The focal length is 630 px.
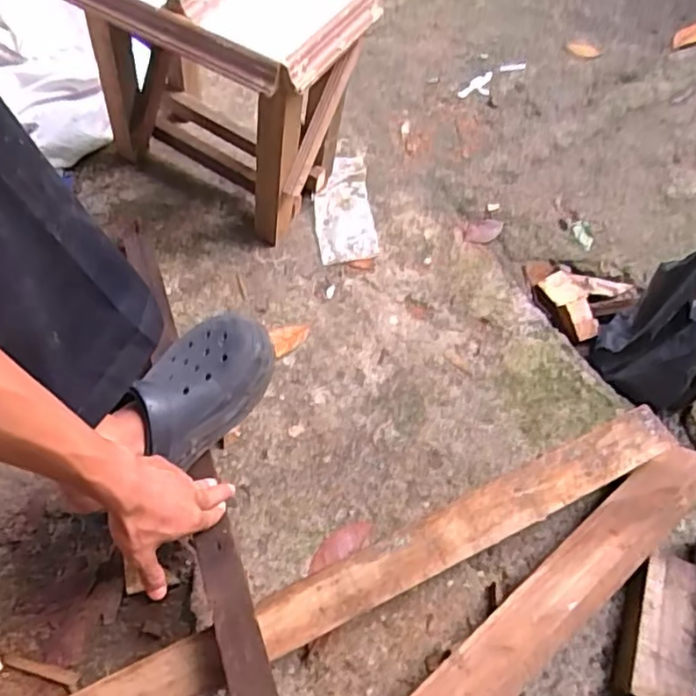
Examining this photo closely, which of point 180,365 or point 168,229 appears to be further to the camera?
point 168,229

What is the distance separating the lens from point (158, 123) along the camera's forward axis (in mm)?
1079

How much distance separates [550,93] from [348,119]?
384 millimetres

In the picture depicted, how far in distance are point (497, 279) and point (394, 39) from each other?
617mm

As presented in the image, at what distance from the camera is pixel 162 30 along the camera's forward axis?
2.553ft

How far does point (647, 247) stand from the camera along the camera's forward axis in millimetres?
1095

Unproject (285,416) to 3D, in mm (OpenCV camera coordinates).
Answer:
(-90, 94, 840)

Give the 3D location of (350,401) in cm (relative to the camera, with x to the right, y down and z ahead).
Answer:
(-0.4, 7.5, 86.2)

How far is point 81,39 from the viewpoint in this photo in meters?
1.111

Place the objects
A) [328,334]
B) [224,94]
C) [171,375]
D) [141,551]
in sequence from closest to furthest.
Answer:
[141,551], [171,375], [328,334], [224,94]

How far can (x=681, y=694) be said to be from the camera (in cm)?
68.6

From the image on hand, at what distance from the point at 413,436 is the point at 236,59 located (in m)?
0.514

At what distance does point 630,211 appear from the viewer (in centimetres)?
112.3

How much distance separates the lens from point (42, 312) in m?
0.451

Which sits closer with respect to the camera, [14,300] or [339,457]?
[14,300]

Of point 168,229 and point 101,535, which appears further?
point 168,229

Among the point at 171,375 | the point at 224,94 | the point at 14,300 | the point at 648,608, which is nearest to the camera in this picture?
the point at 14,300

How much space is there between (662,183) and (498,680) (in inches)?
34.25

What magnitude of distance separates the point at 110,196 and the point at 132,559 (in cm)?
70.0

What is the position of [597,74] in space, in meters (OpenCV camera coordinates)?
(0.452, -0.511, 1.312)

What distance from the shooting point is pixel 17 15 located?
3.686 feet

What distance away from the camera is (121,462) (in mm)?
477

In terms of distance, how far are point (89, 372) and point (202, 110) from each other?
70.0 centimetres
